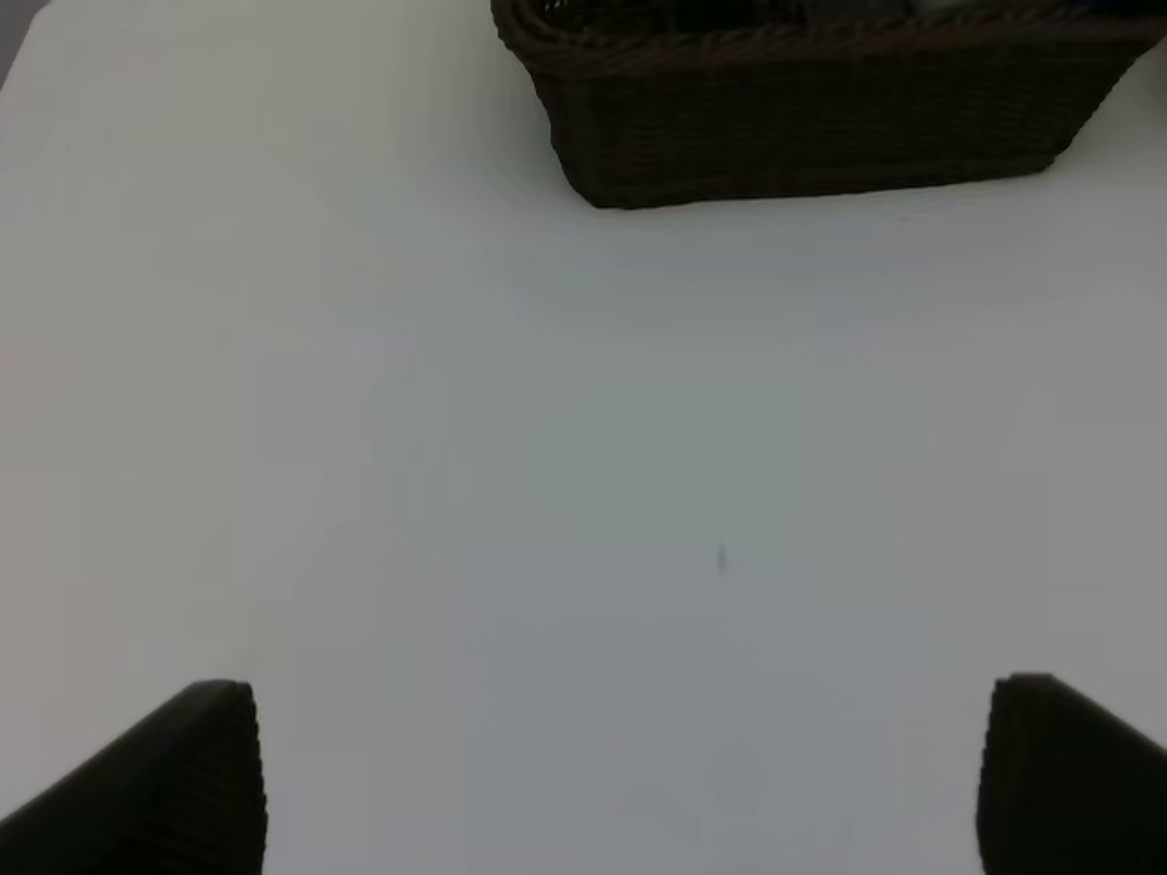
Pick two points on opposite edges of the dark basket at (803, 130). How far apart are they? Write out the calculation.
True span ≈ 24.0 cm
Edge pixels: (544, 104), (1098, 104)
Span in pixels = 1098 - 544 = 554 px
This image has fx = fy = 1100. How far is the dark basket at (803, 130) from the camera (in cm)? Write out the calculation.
Depth = focal length · true span / span in pixels = 1100 · 24.0 / 554 = 47.7 cm
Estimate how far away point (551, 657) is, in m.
0.40
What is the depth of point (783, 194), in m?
0.52
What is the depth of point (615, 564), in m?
0.42
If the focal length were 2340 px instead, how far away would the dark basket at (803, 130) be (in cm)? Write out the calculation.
Depth = focal length · true span / span in pixels = 2340 · 24.0 / 554 = 101.4 cm
